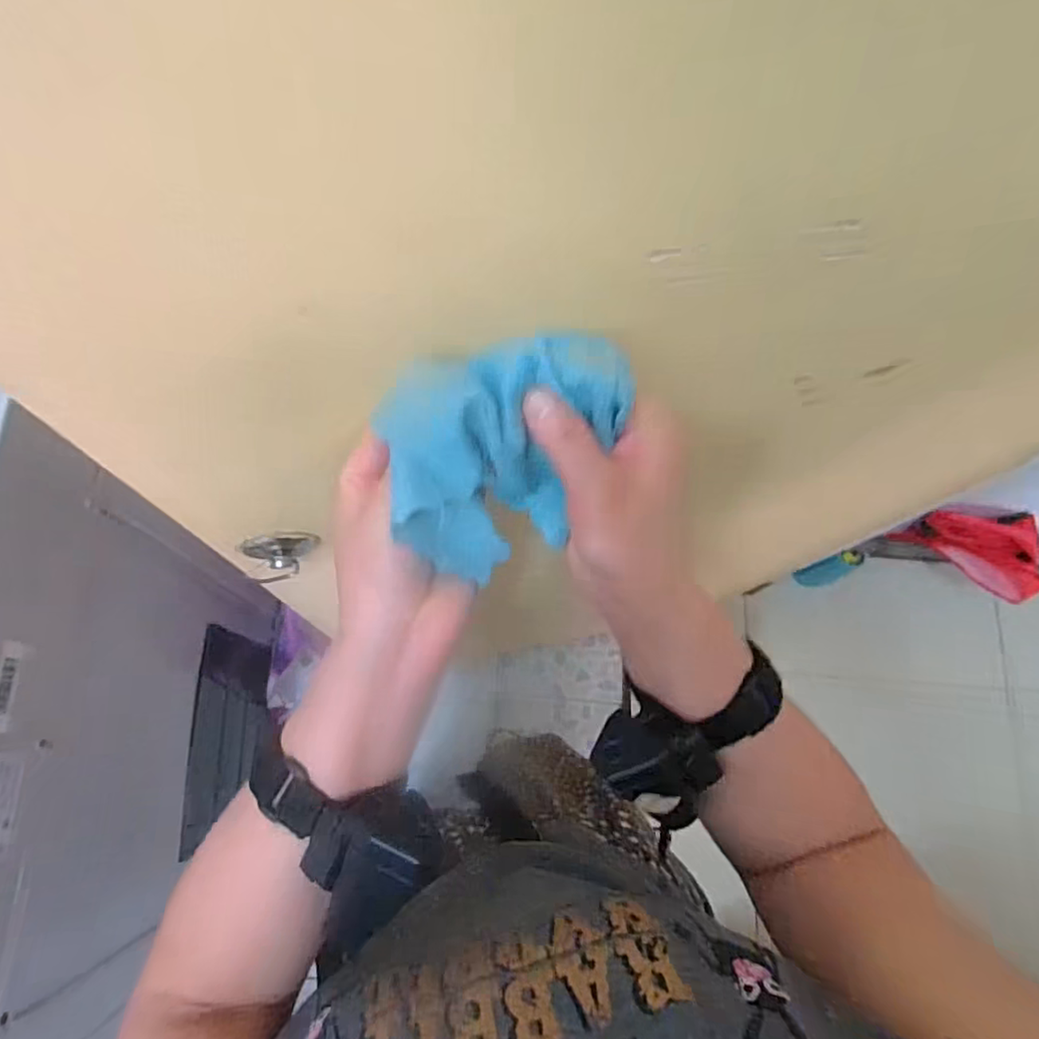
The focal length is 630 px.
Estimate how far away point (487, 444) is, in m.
0.23
